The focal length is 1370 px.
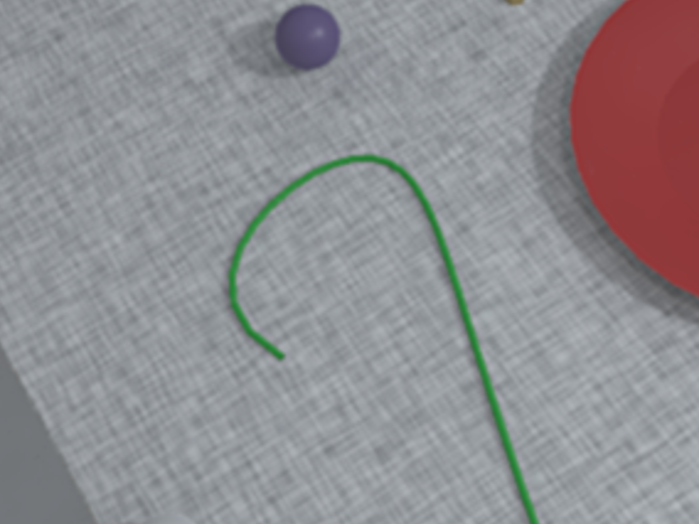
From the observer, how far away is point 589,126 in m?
0.770

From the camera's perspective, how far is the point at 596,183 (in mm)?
753

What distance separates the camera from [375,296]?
755mm

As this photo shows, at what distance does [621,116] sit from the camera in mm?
780

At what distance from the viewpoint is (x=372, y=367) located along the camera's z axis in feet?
2.420

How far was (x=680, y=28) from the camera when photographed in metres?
0.803

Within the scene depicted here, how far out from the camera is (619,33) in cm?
79.5
